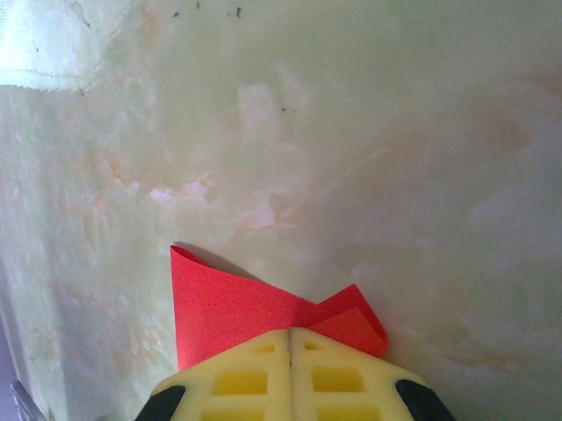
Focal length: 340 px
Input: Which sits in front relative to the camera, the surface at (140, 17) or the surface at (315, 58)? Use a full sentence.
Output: In this photo, of the surface at (140, 17) and the surface at (315, 58), the one closer to the camera is the surface at (315, 58).
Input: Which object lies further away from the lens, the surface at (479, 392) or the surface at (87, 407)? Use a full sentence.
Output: Checking the surface at (479, 392) against the surface at (87, 407), the farther from the camera turns out to be the surface at (87, 407).
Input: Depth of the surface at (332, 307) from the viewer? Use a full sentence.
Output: The surface at (332, 307) has a depth from the camera of 8.3 cm.
